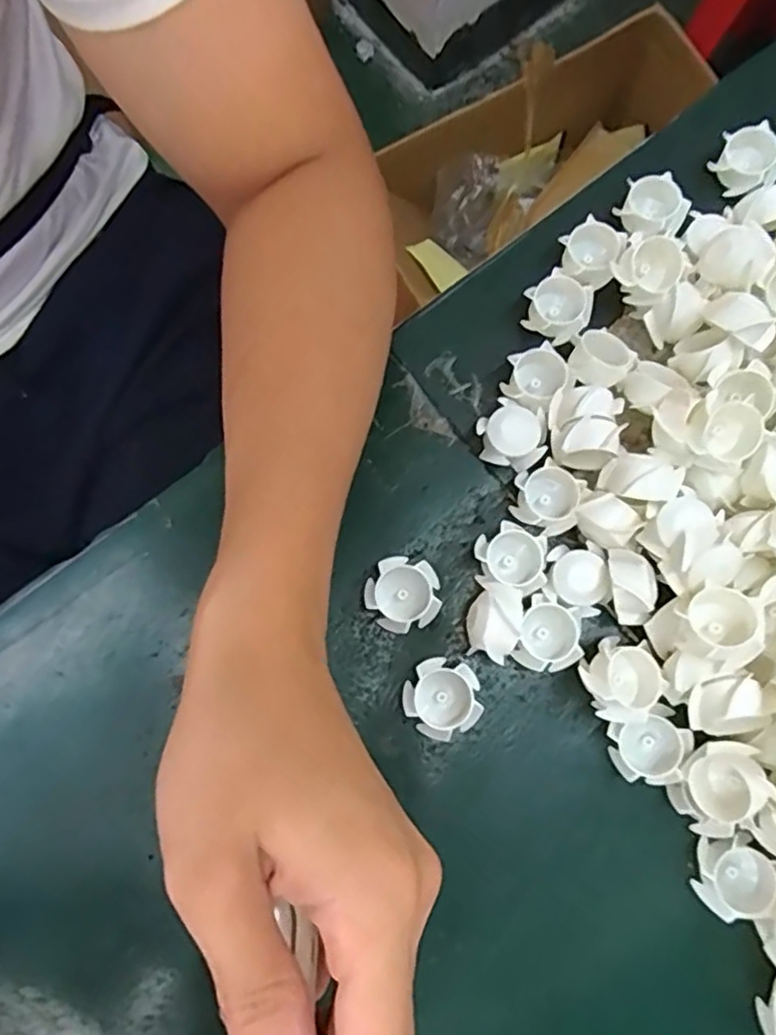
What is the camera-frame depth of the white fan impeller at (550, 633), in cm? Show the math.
Edge pixels: (553, 596), (525, 668)
True size parallel to the image plane ≈ 3.4 cm
Size in pixels = sqrt((553 - 525)^2 + (668 - 596)^2) = 77 px
Focal length ≈ 670 px
Depth = focal length * true size / size in pixels = 670 * 3.4 / 77 = 29.6 cm
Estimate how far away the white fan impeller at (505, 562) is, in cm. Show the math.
Edge pixels: (474, 547), (545, 576)
True size parallel to the image plane ≈ 3.4 cm
Size in pixels = sqrt((545 - 474)^2 + (576 - 547)^2) = 77 px
Depth = focal length * true size / size in pixels = 670 * 3.4 / 77 = 29.6 cm
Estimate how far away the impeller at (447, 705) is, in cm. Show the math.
Edge pixels: (442, 657), (442, 742)
True size parallel to the image plane ≈ 3.6 cm
Size in pixels = 742 - 657 = 85 px
Depth = focal length * true size / size in pixels = 670 * 3.6 / 85 = 28.4 cm
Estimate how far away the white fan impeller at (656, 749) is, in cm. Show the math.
Edge pixels: (608, 749), (693, 749)
True size parallel to the image plane ≈ 3.5 cm
Size in pixels = 693 - 608 = 85 px
Depth = focal length * true size / size in pixels = 670 * 3.5 / 85 = 27.6 cm
